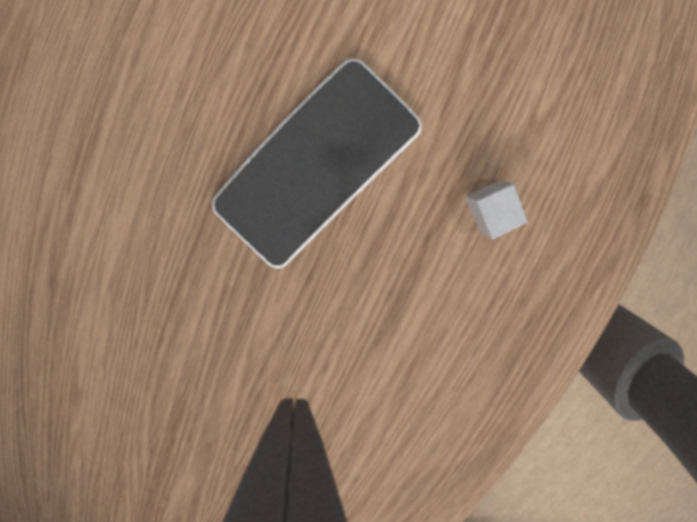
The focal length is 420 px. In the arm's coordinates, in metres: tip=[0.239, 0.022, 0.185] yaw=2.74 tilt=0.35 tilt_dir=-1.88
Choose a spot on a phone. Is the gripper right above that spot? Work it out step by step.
Phone: pixel (316, 162)
Spot straight below the gripper: (327, 249)
Error right in the picture: about -0.008 m
Error up in the picture: about 0.062 m
Picture right, in the arm's axes = (cos(yaw), sin(yaw)) = (cos(2.74), sin(2.74)) = (-0.920, 0.391)
Picture up, in the arm's axes = (-sin(yaw), cos(yaw)) = (-0.391, -0.920)
Move = error right * picture right + error up * picture up = -0.008 * (-0.920, 0.391) + 0.062 * (-0.391, -0.920) = (-0.017, -0.060) m
New position = tip + move = (0.239, 0.022) + (-0.017, -0.060) = (0.222, -0.038) m
Length of the move = sqrt((-0.017)^2 + (-0.060)^2) = 0.062 m
Lined up (within 0.02 m)? 0.062 >= 0.02, so no
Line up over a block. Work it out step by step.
Block: pixel (497, 209)
Spot straight below the gripper: (327, 249)
Error right in the picture: about 0.113 m
Error up in the picture: about 0.037 m
Picture right, in the arm's axes = (cos(yaw), sin(yaw)) = (cos(2.74), sin(2.74)) = (-0.920, 0.391)
Picture up, in the arm's axes = (-sin(yaw), cos(yaw)) = (-0.391, -0.920)
Move = error right * picture right + error up * picture up = 0.113 * (-0.920, 0.391) + 0.037 * (-0.391, -0.920) = (-0.118, 0.010) m
New position = tip + move = (0.239, 0.022) + (-0.118, 0.010) = (0.121, 0.032) m
Length of the move = sqrt((-0.118)^2 + 0.010^2) = 0.118 m
Lined up to begin with (within 0.02 m)? 0.118 >= 0.02, so no
